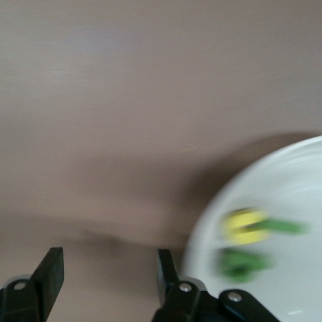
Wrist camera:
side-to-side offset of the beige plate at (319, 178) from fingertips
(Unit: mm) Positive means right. 145
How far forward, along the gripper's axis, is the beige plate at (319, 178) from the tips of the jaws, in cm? 2.6
